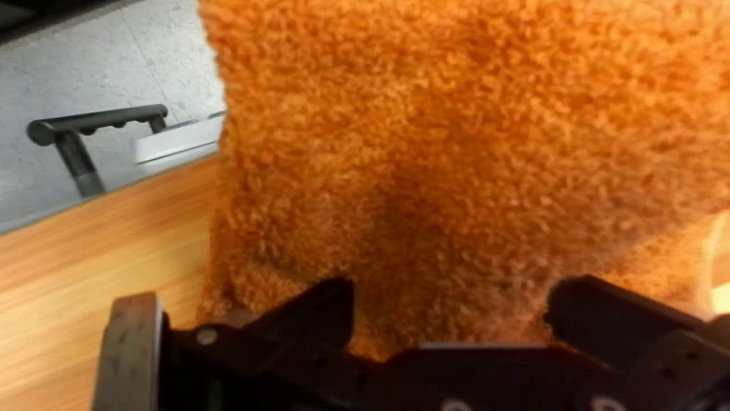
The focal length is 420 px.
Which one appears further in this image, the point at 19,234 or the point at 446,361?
the point at 19,234

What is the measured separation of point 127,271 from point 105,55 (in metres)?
0.62

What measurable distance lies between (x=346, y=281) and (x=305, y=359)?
42mm

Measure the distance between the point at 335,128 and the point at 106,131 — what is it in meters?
0.68

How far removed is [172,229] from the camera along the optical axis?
0.13 meters

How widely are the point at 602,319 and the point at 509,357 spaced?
0.04 m

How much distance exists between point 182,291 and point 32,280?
0.144 ft

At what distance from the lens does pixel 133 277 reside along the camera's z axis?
12.9 cm

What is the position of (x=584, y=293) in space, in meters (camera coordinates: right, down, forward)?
(0.059, 0.023, 0.112)

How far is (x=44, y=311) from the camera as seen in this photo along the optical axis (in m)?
0.13

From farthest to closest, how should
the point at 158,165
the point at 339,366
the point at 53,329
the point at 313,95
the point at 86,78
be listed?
the point at 86,78
the point at 158,165
the point at 53,329
the point at 313,95
the point at 339,366

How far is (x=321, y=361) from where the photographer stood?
81 mm

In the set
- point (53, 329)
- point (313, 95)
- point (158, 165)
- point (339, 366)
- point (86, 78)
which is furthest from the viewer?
point (86, 78)

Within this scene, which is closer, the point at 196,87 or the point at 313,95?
the point at 313,95

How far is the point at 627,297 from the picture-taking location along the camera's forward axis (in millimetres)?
105

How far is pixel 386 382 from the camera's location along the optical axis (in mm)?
74

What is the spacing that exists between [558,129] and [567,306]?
49 millimetres

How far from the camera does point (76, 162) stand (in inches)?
10.29

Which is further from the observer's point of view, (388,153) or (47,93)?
(47,93)

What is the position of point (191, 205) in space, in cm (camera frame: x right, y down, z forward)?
(-5.1, 0.0, 12.4)

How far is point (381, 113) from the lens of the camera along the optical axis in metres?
0.11

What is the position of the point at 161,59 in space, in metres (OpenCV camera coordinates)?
(-0.304, -0.218, 0.627)

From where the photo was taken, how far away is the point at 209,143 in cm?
22.0
